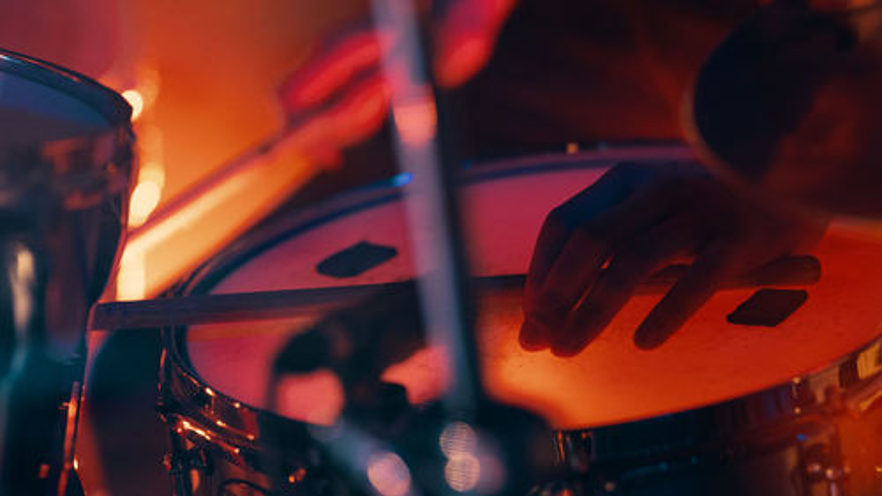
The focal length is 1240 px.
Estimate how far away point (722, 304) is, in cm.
65.6
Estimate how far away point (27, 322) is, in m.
0.654
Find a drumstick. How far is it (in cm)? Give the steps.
Position in the image: (353, 293)
Edges: (94, 315), (819, 267)
Size in the image = sqrt((819 - 94)^2 + (315 - 267)^2) = 727 px
True size ≈ 38.0 cm
Depth = focal length * true size / size in the image = 1240 * 38.0 / 727 = 64.8 cm
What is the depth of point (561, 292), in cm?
60.6
